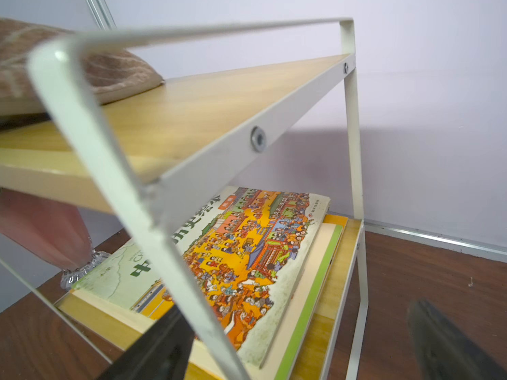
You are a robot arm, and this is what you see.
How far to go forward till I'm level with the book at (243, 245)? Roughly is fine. 14 centimeters forward.
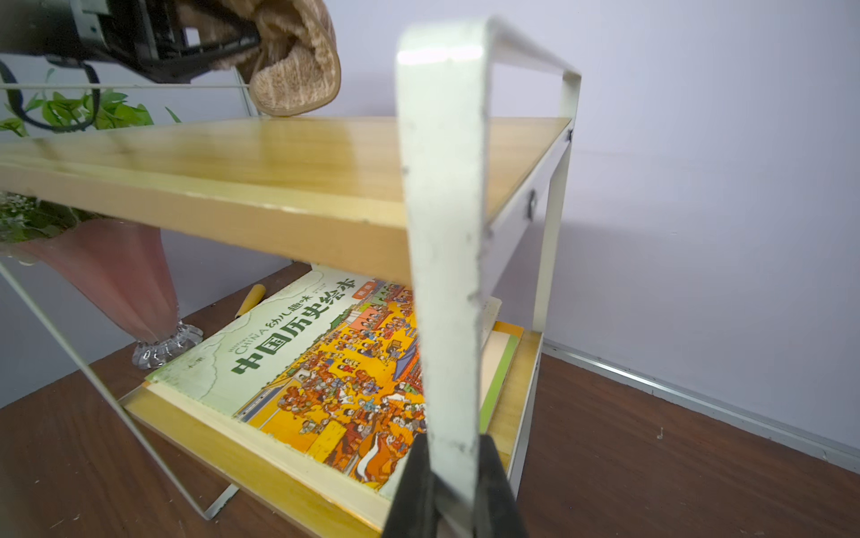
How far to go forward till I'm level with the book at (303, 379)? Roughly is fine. 11 centimeters forward.
